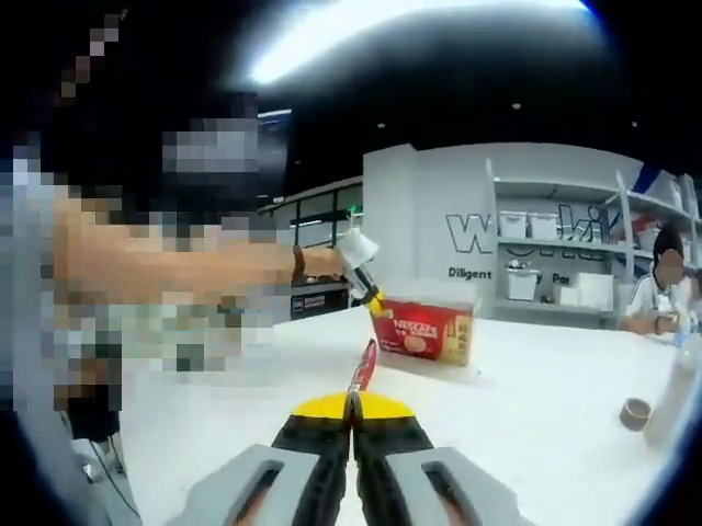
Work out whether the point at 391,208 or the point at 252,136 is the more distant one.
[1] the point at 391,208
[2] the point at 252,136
[1] the point at 391,208
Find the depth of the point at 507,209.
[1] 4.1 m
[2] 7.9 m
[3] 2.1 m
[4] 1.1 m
[3] 2.1 m
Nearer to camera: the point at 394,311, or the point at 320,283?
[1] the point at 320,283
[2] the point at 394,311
[2] the point at 394,311
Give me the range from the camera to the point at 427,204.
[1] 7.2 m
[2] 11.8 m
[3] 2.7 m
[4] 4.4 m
[3] 2.7 m
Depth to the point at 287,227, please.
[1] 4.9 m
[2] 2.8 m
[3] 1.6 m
[1] 4.9 m
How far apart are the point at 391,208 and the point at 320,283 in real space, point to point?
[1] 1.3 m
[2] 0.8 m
[1] 1.3 m
